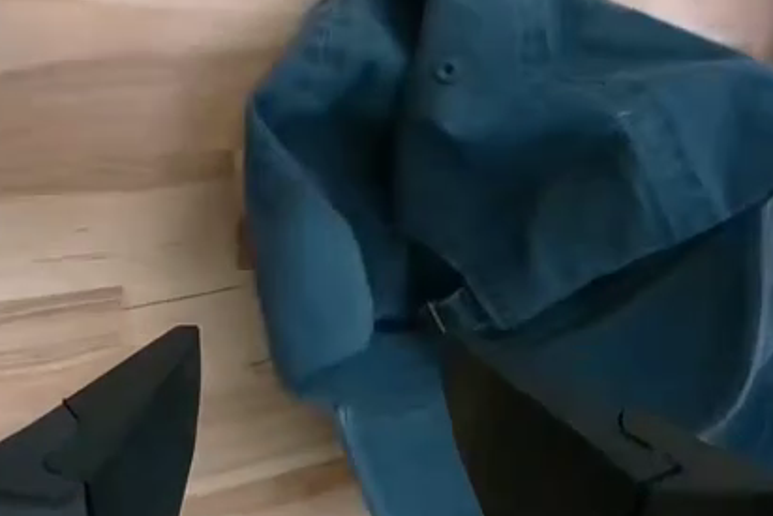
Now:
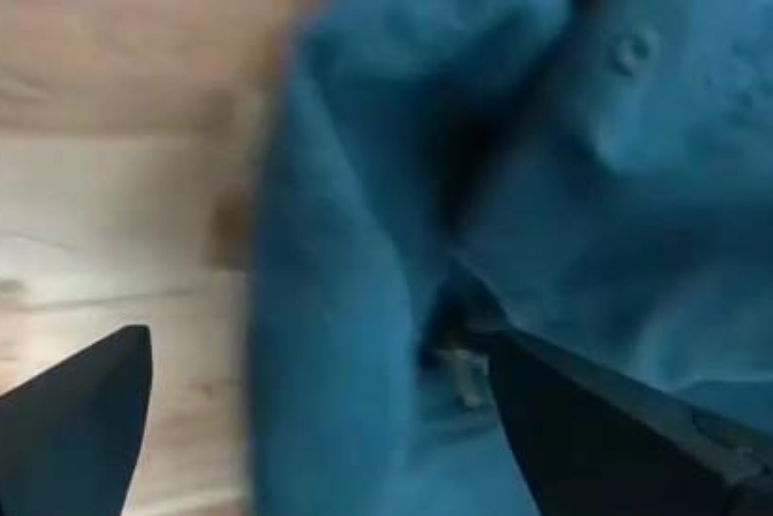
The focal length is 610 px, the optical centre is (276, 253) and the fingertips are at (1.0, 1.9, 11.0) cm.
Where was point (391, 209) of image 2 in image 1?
[346, 205]
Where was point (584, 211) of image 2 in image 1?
[458, 173]
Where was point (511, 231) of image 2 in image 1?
[422, 201]
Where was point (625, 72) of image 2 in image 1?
[446, 83]
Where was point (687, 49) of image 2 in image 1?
[482, 64]
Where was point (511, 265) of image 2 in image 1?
[433, 226]
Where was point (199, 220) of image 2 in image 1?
[228, 236]
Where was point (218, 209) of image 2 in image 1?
[237, 227]
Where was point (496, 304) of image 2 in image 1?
[440, 259]
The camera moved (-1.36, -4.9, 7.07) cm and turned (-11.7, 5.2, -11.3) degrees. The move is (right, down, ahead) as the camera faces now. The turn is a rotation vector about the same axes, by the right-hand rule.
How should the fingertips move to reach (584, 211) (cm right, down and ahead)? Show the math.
Match in image 1: (458, 173)
Lens distortion: small
Without the rotation = (458, 173) rotated by (11.7, -5.2, 11.3) degrees = (430, 79)
Parallax in x = 430 - 584 = -154 px
Pixels from centre = 430 - 276 = 154 px
Depth = (focal length * move right - pixels from centre * move ahead) / parallax = (610 * (-1.36) - 154 * 7.07) / (-154) = (-829.6 - 1088.78) / (-154) = -1918.38 / (-154) = 12.5 cm
Right of the camera = (x - centre x) * depth / focal length = (584 - 276) * 12.5 / 610 = 6.3 cm
Down from the camera = (y - centre y) * depth / focal length = (211 - 253) * 12.5 / 610 = -0.9 cm
From the fingertips = (right, down, depth) - fingertips = (6.3, -0.9, 12.5) - (1.0, 1.9, 11.0) = (5.3, -2.8, 1.5) cm
Between the fingers? no
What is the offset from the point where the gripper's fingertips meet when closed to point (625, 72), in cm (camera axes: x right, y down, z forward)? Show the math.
Match in image 1: (446, 83)
Lens distortion: small
Without the rotation = (446, 83) rotated by (11.7, -5.2, 11.3) degrees = (442, -20)
Parallax in x = 442 - 625 = -183 px
Pixels from centre = 442 - 276 = 166 px
Depth = (focal length * move right - pixels from centre * move ahead) / parallax = (610 * (-1.36) - 166 * 7.07) / (-183) = (-829.6 - 1173.62) / (-183) = -2003.22 / (-183) = 10.9 cm
Right of the camera = (x - centre x) * depth / focal length = (625 - 276) * 10.9 / 610 = 6.2 cm
Down from the camera = (y - centre y) * depth / focal length = (72 - 253) * 10.9 / 610 = -3.2 cm
From the fingertips = (right, down, depth) - fingertips = (6.2, -3.2, 10.9) - (1.0, 1.9, 11.0) = (5.2, -5.1, -0.1) cm
Between the fingers? no
